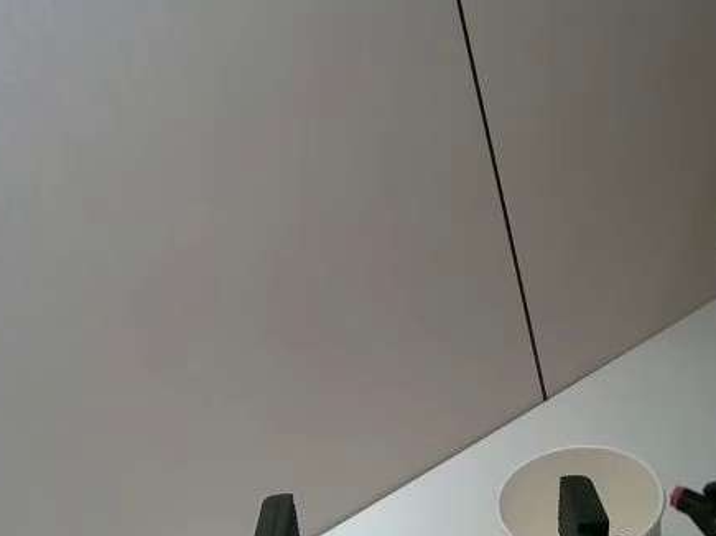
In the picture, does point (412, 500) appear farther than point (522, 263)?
No

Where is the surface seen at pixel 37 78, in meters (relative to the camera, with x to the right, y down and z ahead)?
(-0.189, -0.112, 0.398)

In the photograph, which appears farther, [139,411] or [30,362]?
[139,411]

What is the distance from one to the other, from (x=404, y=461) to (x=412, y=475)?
0.018 meters

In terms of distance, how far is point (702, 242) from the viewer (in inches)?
27.02

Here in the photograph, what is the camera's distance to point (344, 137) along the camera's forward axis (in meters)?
0.490

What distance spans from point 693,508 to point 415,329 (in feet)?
0.834

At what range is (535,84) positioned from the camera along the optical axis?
0.558 m

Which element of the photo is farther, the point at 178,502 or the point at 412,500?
the point at 412,500

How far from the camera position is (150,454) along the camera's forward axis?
460 mm

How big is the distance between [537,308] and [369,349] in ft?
0.581

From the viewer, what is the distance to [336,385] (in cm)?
51.9

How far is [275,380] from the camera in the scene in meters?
0.495

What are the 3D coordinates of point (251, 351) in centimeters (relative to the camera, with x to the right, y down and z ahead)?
(-7.8, 6.1, 48.3)

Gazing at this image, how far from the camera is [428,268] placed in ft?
1.774

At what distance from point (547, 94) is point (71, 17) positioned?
374 millimetres

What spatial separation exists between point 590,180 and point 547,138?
66 millimetres

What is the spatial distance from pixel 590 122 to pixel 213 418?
0.418 metres

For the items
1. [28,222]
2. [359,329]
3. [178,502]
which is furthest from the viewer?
[359,329]

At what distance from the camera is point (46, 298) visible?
0.417 metres

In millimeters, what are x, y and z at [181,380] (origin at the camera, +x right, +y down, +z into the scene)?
(-124, 80, 463)

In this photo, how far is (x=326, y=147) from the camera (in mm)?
485

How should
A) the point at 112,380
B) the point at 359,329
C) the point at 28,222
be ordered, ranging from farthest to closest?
the point at 359,329 → the point at 112,380 → the point at 28,222
